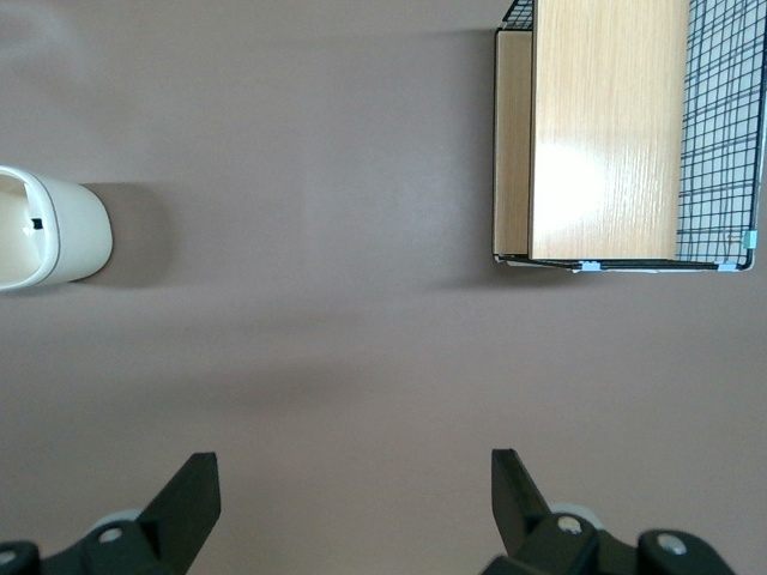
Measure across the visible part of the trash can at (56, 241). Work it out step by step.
Real span ≈ 11.8 cm
Endpoints: (56, 179), (56, 283)
Span in the image = 283 - 179 = 104 px
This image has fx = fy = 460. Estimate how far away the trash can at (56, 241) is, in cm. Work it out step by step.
Depth = focal length × real span / span in the image = 460 × 11.8 / 104 = 52.2 cm
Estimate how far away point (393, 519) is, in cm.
67.1
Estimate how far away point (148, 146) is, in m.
0.604
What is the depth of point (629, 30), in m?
0.463
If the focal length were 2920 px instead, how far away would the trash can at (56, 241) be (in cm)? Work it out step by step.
Depth = focal length × real span / span in the image = 2920 × 11.8 / 104 = 331.3 cm
